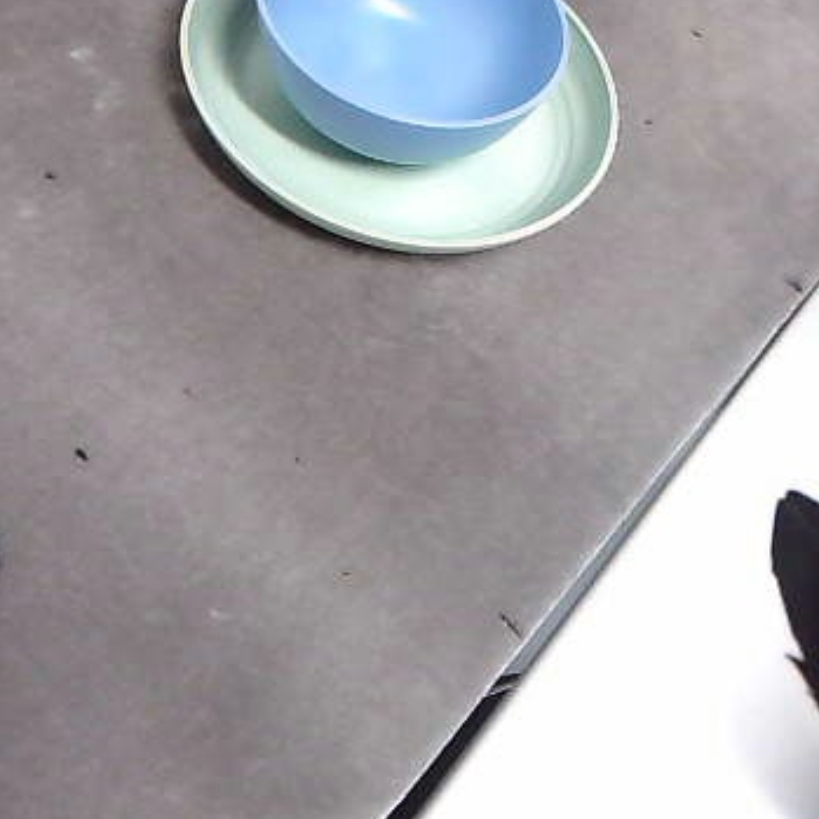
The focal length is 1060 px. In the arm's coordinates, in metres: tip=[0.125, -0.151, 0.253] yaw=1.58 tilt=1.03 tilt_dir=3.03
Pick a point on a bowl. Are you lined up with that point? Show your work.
Bowl: at (411, 22)
Going straight down, the gripper lands: below the image
Error right in the image ≈ 0.051 m
Error up in the image ≈ 0.360 m
Image right, in the arm's axes = (cos(yaw), sin(yaw)) = (cos(1.58), sin(1.58)) = (-0.009, 1.000)
Image up, in the arm's axes = (-sin(yaw), cos(yaw)) = (-1.000, -0.009)
Move = error right * image right + error up * image up = 0.051 * (-0.009, 1.000) + 0.360 * (-1.000, -0.009) = (-0.360, 0.048) m
Target = tip + move = (0.125, -0.151) + (-0.360, 0.048) = (-0.235, -0.103) m
Distance to move = sqrt((-0.360)^2 + 0.048^2) = 0.363 m
Lined up (within 0.02 m)? 0.363 >= 0.02, so no
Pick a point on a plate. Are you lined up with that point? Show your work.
Plate: at (550, 179)
Going straight down, the gripper lands: below the image
Error right in the image ≈ 0.116 m
Error up in the image ≈ 0.277 m
Image right, in the arm's axes = (cos(yaw), sin(yaw)) = (cos(1.58), sin(1.58)) = (-0.009, 1.000)
Image up, in the arm's axes = (-sin(yaw), cos(yaw)) = (-1.000, -0.009)
Move = error right * image right + error up * image up = 0.116 * (-0.009, 1.000) + 0.277 * (-1.000, -0.009) = (-0.278, 0.114) m
Target = tip + move = (0.125, -0.151) + (-0.278, 0.114) = (-0.153, -0.037) m
Distance to move = sqrt((-0.278)^2 + 0.114^2) = 0.300 m
Lined up (within 0.02 m)? 0.300 >= 0.02, so no
